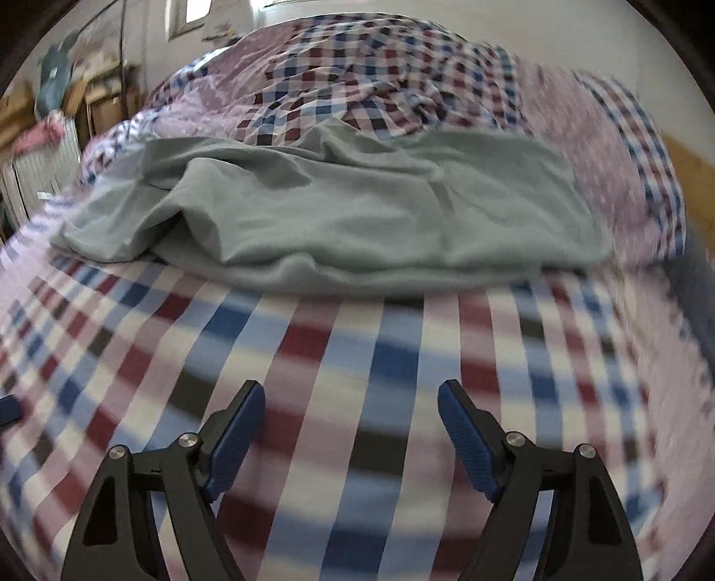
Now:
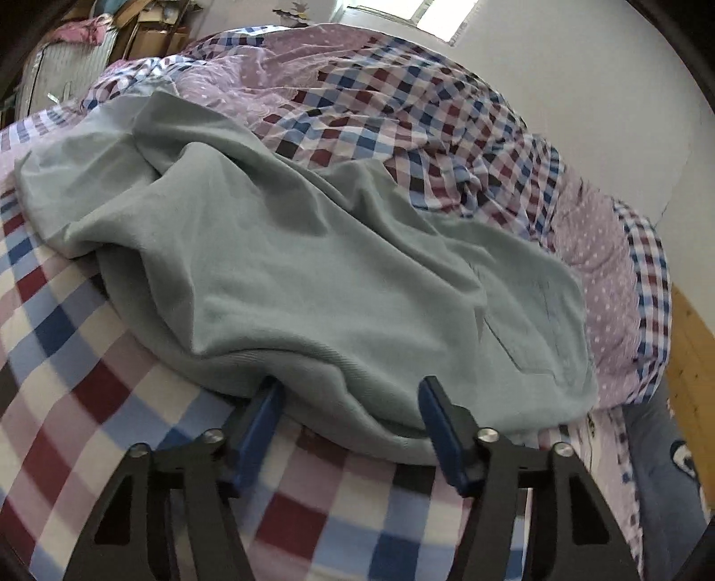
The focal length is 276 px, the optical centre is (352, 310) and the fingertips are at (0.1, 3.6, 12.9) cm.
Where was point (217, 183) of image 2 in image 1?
[217, 177]
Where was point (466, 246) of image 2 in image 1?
[433, 152]
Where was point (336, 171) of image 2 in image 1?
[305, 139]
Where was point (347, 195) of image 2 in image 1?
[317, 151]
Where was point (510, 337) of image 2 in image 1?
[490, 204]
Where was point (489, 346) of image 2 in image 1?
[468, 212]
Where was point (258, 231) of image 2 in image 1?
[257, 195]
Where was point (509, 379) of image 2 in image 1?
[495, 233]
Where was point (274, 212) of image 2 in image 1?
[266, 182]
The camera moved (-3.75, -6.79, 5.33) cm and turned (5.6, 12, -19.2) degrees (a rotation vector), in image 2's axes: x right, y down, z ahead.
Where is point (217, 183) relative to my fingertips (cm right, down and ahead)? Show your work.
Match in image 1: (217, 177)
Lens distortion: too large to triangulate
Depth ≈ 14.1 cm
Right of the camera ≈ -8.2 cm
Down from the camera ≈ -7.8 cm
Offset = (right, down, depth) − fingertips = (-8.2, -7.8, 14.1) − (0.1, 3.6, 12.9) = (-8.3, -11.4, 1.2) cm
Between the fingers? no
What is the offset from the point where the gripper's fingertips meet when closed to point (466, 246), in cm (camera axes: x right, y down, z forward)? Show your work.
Match in image 1: (433, 152)
Lens distortion: too large to triangulate
Depth ≈ 28.6 cm
Right of the camera ≈ 12.9 cm
Down from the camera ≈ -7.2 cm
Offset = (right, down, depth) − fingertips = (12.9, -7.2, 28.6) − (0.1, 3.6, 12.9) = (12.8, -10.8, 15.7) cm
Between the fingers? no
